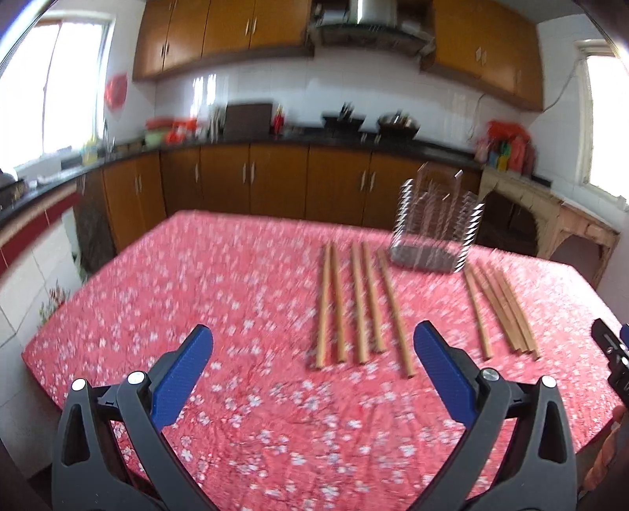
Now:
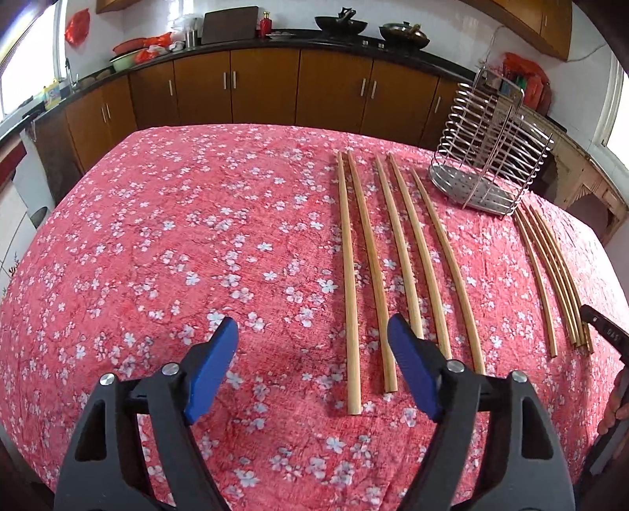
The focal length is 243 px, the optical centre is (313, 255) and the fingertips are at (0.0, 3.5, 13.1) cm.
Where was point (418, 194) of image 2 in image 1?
[379, 265]
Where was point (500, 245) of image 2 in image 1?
[442, 291]
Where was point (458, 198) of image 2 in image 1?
[410, 264]
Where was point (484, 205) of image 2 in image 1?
[430, 266]
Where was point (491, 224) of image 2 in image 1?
[438, 278]
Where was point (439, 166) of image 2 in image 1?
[395, 244]
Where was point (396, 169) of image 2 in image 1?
[366, 250]
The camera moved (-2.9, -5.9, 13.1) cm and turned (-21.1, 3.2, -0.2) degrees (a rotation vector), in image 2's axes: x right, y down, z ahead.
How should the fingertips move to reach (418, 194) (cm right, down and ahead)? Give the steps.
In image 1: (379, 265)
Lens distortion: too large to triangulate
Estimated depth ≈ 24.8 cm
Right of the camera ≈ 11.7 cm
Down from the camera ≈ -6.8 cm
Offset = (right, down, depth) - fingertips = (11.7, -6.8, 24.8) - (0.0, 3.5, 13.1) = (11.7, -10.3, 11.7) cm
Between the fingers? no
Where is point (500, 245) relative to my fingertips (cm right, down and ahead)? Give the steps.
In image 1: (442, 291)
Lens distortion: too large to triangulate
Estimated depth ≈ 21.3 cm
Right of the camera ≈ 20.9 cm
Down from the camera ≈ -1.2 cm
Offset = (right, down, depth) - fingertips = (20.9, -1.2, 21.3) - (0.0, 3.5, 13.1) = (20.9, -4.7, 8.2) cm
Between the fingers? no
